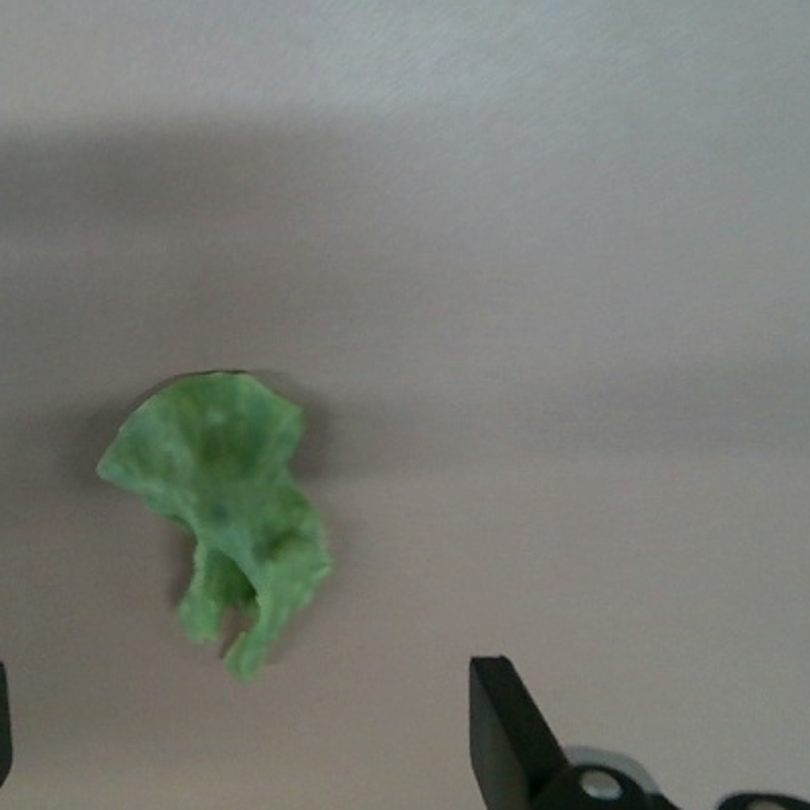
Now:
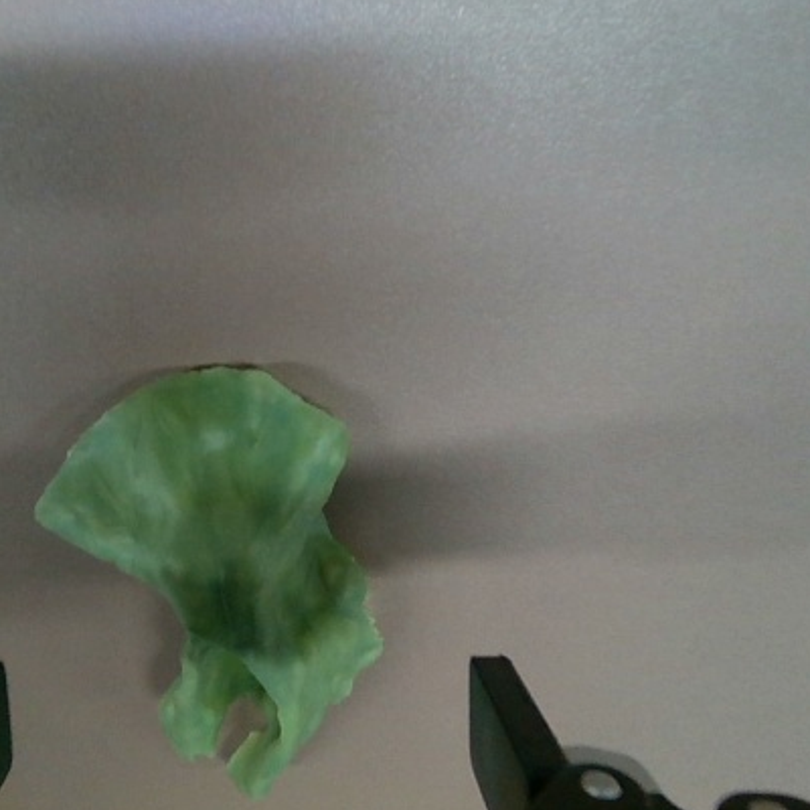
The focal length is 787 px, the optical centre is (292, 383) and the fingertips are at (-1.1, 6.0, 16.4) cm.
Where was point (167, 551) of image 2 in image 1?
[185, 487]
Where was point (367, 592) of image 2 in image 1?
[319, 525]
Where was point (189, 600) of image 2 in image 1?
[200, 518]
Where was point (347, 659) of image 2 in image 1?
[306, 570]
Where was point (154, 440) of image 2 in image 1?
[177, 417]
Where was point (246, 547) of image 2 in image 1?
[236, 486]
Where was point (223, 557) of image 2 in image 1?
[221, 492]
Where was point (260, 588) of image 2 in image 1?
[245, 513]
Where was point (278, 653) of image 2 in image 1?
[258, 557]
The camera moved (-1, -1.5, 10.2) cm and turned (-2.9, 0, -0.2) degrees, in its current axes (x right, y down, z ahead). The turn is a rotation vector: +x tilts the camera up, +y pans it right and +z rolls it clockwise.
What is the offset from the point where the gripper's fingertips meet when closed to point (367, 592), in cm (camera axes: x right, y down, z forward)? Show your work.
Match in image 1: (319, 525)
Lens distortion: small
Corrected for the turn = (319, 525) rotated by (2.9, 0, 0.2) degrees = (318, 484)
Disparity in y = 484 - 592 = -108 px
Pixels from centre = 484 - 383 = 101 px
Depth = (focal length × move down - pixels from centre × move ahead) / disparity = (787 × (-1.5) - 101 × 10.2) / (-108) = (-1180.5 - 1030.2) / (-108) = -2210.7 / (-108) = 20.5 cm
Right of the camera = (x - centre x) × depth / focal length = (367 - 292) × 20.5 / 787 = 2.0 cm
Down from the camera = (y - centre y) × depth / focal length = (592 - 383) × 20.5 / 787 = 5.4 cm
Offset = (right, down, depth) - fingertips = (2.0, 5.4, 20.5) - (-1.1, 6.0, 16.4) = (3.1, -0.6, 4.1) cm
Between the fingers? no
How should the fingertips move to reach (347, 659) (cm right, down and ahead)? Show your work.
Match in image 1: (306, 570)
Lens distortion: small
Corrected for the turn = (306, 570) rotated by (2.9, 0, 0.2) degrees = (305, 528)
Disparity in y = 528 - 659 = -131 px
Pixels from centre = 528 - 383 = 145 px
Depth = (focal length × move down - pixels from centre × move ahead) / disparity = (787 × (-1.5) - 145 × 10.2) / (-131) = (-1180.5 - 1479) / (-131) = -2659.5 / (-131) = 20.3 cm
Right of the camera = (x - centre x) × depth / focal length = (347 - 292) × 20.3 / 787 = 1.4 cm
Down from the camera = (y - centre y) × depth / focal length = (659 - 383) × 20.3 / 787 = 7.1 cm
Offset = (right, down, depth) - fingertips = (1.4, 7.1, 20.3) - (-1.1, 6.0, 16.4) = (2.5, 1.1, 3.9) cm
Between the fingers? no
